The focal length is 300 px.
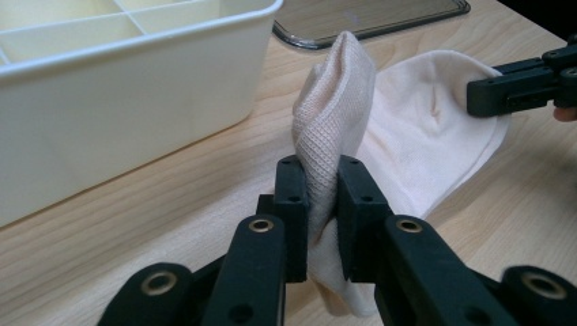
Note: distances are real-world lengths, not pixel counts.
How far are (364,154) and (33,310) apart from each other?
0.156m

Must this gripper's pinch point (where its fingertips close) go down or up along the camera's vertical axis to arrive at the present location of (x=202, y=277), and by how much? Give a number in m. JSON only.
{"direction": "down", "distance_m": 0.017}

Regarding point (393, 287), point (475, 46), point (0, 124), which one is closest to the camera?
point (393, 287)

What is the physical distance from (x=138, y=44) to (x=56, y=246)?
0.318ft

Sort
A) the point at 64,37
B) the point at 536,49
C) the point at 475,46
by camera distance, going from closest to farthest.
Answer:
the point at 64,37, the point at 475,46, the point at 536,49

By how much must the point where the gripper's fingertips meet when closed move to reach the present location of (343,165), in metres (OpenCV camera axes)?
(0.008, -0.007, -0.019)

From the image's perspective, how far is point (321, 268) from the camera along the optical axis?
9.0 cm

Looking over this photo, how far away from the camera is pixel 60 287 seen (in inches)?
4.77

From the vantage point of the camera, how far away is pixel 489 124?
18.1 centimetres

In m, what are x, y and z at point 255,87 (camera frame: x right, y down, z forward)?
(-0.020, -0.044, 0.172)

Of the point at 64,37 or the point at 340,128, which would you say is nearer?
the point at 340,128

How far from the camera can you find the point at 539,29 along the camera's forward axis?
15.87 inches

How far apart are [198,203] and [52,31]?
0.348 feet

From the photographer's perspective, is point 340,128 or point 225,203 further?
point 225,203

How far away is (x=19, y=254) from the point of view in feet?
0.410

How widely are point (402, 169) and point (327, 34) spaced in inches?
6.85

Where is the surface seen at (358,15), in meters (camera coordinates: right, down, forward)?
(0.074, -0.158, 0.313)

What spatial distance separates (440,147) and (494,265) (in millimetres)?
75

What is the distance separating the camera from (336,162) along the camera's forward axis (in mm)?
94

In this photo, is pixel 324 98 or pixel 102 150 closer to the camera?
pixel 324 98

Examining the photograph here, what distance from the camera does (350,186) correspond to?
3.20 inches

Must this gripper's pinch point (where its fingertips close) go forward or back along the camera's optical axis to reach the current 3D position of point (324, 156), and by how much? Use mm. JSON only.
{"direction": "back", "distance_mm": 22}

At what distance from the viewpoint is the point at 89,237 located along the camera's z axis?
0.134 m

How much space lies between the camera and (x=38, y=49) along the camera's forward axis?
140 mm

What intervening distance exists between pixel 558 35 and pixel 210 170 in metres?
0.552

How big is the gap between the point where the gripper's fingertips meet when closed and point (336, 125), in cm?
2.8

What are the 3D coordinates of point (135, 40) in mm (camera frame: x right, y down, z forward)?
(-53, -42, 101)
